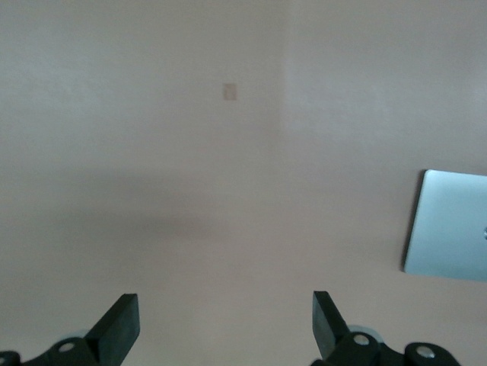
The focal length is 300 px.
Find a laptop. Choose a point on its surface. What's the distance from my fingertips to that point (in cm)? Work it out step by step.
Where the fingertips would meet: at (227, 298), depth ~ 16.4 cm
Laptop: at (449, 230), depth ~ 57.2 cm
Forward = object depth - fingertip depth = 57.2 - 16.4 = 40.8 cm
Right of the fingertips ~ 40.9 cm
Down from the fingertips ~ 2.4 cm
Distance = sqrt(forward**2 + right**2 + down**2) = sqrt(40.8**2 + 40.9**2 + 2.4**2) = 57.8 cm
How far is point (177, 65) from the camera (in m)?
0.525
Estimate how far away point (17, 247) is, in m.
0.583
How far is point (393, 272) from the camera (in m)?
0.593
